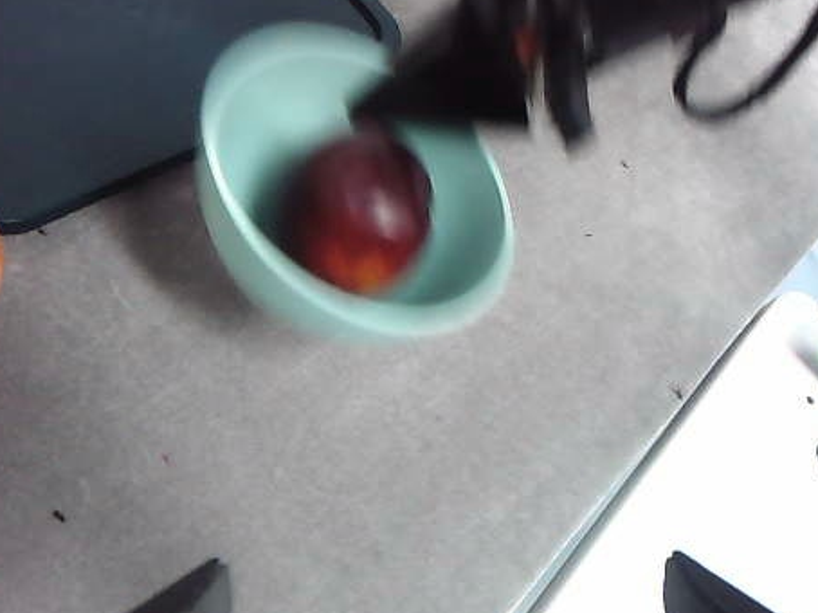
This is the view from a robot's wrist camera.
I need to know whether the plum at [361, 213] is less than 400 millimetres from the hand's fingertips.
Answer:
yes
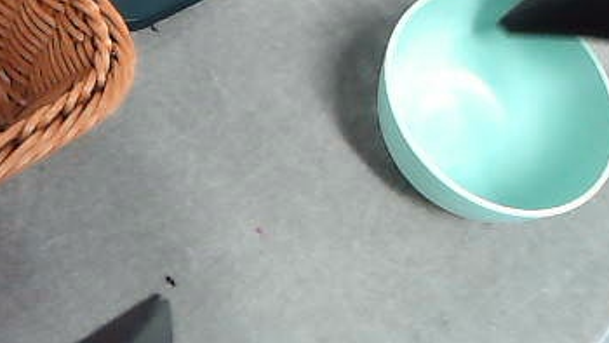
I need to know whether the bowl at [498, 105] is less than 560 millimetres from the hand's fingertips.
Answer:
yes
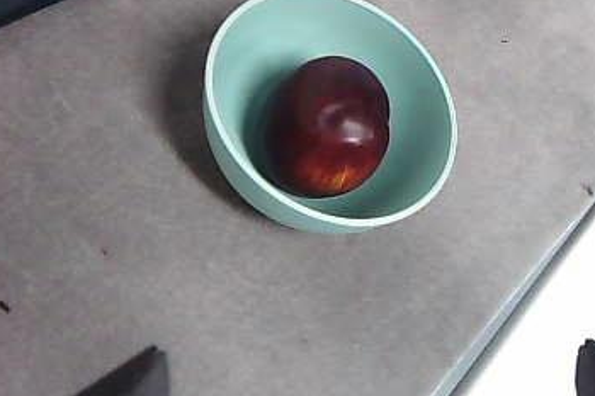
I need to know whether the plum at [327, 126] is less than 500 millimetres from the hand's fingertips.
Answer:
yes
